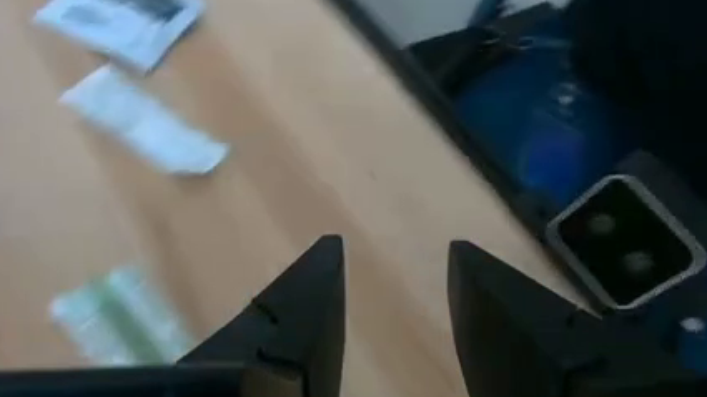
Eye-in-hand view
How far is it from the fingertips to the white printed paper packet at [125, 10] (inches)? Approximately 7.1 in.
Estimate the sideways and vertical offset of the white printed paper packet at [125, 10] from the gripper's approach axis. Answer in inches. Left 4.2 in, then up 1.6 in.
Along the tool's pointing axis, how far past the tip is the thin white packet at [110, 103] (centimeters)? Approximately 9.8 cm.
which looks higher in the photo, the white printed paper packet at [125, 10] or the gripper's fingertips The white printed paper packet at [125, 10].
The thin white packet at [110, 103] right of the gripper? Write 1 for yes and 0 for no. 0
